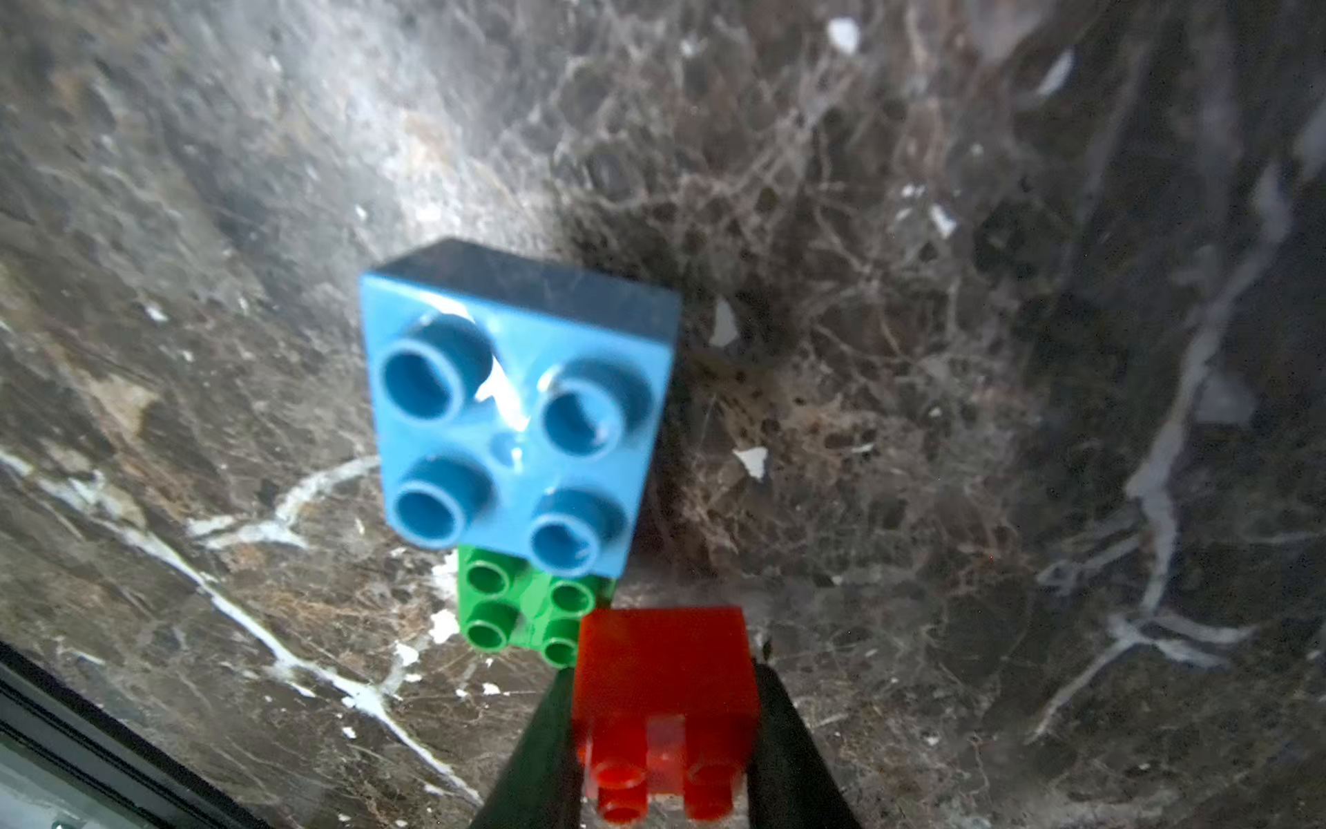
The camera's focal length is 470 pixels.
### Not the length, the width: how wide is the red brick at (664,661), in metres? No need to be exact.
~0.03 m

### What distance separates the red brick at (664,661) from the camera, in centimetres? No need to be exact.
~8 cm

